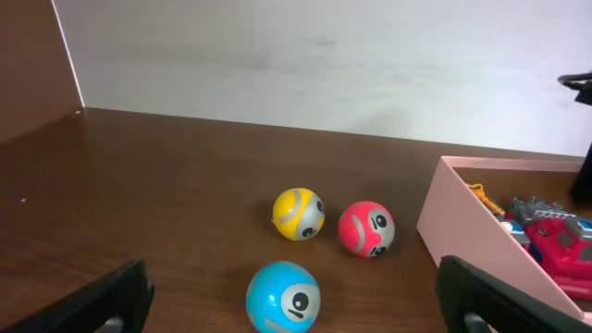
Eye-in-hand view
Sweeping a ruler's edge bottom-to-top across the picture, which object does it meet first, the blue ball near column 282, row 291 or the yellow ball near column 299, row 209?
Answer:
the blue ball
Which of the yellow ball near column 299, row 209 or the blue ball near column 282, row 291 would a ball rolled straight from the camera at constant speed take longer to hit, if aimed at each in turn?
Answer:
the yellow ball
